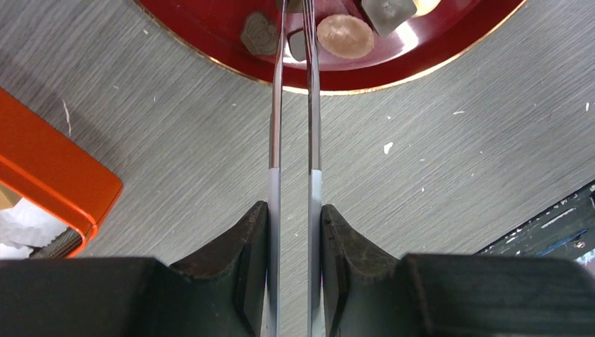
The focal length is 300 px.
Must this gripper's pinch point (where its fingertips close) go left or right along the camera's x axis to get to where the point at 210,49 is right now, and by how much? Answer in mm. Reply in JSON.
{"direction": "left", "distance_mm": 50}

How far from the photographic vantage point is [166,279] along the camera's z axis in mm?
40

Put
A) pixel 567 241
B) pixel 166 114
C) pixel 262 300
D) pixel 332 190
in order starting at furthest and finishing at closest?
pixel 567 241 → pixel 332 190 → pixel 166 114 → pixel 262 300

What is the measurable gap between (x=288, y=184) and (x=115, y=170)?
0.448 feet

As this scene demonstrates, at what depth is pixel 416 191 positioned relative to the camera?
28.7 cm

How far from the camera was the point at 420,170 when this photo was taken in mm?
276

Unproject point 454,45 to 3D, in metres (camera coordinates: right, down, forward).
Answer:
(0.105, -0.083, 0.201)

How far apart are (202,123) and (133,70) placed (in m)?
0.055

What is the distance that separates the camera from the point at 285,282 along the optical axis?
12.70 inches

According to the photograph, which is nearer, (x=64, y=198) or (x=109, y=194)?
(x=64, y=198)

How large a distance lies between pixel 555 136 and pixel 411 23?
19.1 centimetres

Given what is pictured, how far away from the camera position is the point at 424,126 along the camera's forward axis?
25.3 centimetres

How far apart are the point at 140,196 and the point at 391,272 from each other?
9.86 inches

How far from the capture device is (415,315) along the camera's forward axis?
0.106 ft

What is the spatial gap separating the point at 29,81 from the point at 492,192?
393 mm

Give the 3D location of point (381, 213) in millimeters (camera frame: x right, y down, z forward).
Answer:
(82, 42, 294)

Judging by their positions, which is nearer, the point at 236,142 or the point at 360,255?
the point at 360,255

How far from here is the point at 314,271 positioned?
0.119m

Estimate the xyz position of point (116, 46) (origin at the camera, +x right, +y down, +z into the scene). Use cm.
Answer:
(-11.5, -7.9, 19.1)

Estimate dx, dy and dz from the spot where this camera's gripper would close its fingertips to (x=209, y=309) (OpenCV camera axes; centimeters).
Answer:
(-1.3, 0.7, -9.5)

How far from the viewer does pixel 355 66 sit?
21.2cm

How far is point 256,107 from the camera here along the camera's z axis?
224mm

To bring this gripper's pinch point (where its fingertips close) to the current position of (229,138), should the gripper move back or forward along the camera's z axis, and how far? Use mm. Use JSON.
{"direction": "forward", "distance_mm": 84}

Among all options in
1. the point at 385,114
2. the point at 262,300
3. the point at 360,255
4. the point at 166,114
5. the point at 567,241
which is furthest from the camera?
the point at 567,241

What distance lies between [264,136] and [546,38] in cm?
22.9

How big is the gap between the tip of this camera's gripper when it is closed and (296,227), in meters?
0.143

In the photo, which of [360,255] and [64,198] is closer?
[360,255]
